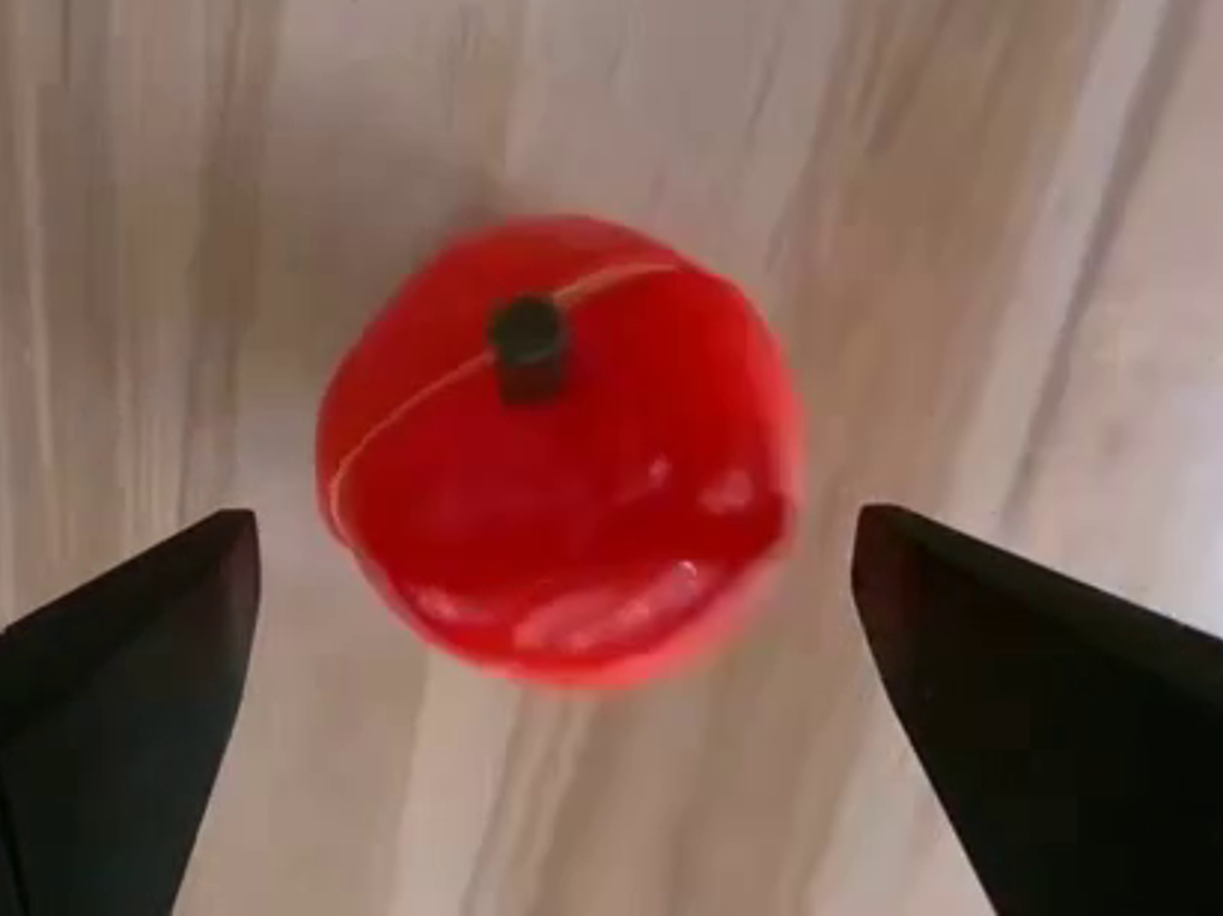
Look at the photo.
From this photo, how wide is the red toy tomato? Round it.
~0.05 m.
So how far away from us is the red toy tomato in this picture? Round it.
~0.10 m.
